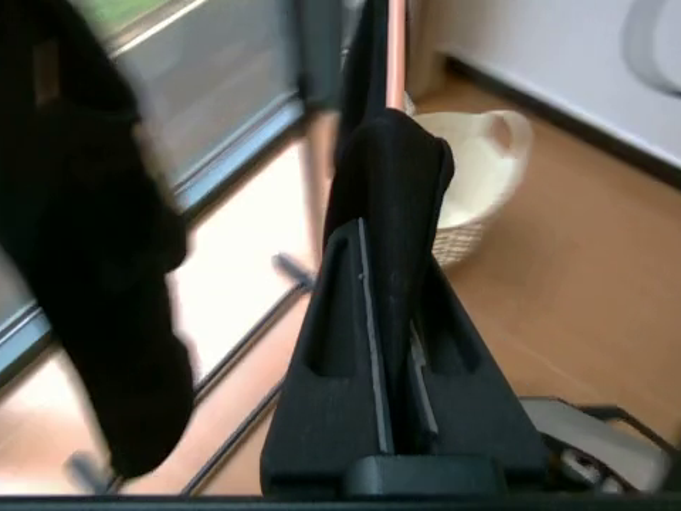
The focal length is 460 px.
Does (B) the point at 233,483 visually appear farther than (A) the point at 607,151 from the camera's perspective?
No

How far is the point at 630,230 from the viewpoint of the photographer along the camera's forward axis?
1.40m

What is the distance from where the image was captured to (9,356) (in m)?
1.27

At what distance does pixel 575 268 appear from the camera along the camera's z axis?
53.41 inches

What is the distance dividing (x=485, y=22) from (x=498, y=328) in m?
1.04

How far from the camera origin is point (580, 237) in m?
1.41

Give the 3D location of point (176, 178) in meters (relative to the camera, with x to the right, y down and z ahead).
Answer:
(-0.526, -0.249, 1.474)

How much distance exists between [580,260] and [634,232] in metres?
0.21

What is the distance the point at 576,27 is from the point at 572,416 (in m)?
1.14

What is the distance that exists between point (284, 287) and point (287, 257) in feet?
0.33

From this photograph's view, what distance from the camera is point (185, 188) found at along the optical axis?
4.845 feet

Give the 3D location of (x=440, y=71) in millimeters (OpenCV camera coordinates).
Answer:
(367, -677, 1691)

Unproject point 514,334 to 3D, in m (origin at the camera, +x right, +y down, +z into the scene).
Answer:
(0.480, 0.218, 1.274)

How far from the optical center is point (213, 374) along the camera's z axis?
1.24 metres

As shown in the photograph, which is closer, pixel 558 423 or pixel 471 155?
pixel 558 423

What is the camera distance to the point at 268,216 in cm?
147.6

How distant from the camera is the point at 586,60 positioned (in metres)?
1.44

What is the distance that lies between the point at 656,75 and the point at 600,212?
0.42m

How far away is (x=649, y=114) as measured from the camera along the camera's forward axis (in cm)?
141.4

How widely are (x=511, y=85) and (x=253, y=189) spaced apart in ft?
3.21
